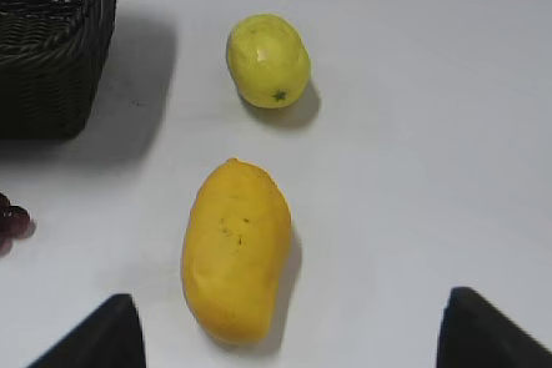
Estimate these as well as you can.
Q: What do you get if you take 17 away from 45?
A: 28
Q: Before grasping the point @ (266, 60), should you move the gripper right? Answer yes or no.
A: No
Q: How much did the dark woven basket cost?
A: Can't tell from the photo.
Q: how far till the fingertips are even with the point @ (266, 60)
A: It's 12.2 in.
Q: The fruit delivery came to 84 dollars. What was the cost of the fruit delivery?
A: 84 dollars
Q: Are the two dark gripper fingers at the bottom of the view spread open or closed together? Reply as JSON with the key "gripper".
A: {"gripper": "open"}
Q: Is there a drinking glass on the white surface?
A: No, there isn't.
